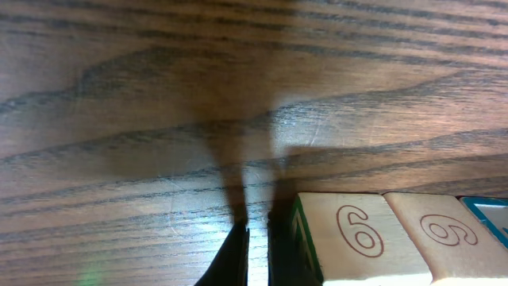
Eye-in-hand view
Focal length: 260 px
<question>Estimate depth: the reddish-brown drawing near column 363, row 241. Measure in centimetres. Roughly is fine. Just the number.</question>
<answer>7</answer>
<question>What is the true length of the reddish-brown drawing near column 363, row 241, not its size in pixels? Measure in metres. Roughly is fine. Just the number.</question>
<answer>0.02</answer>
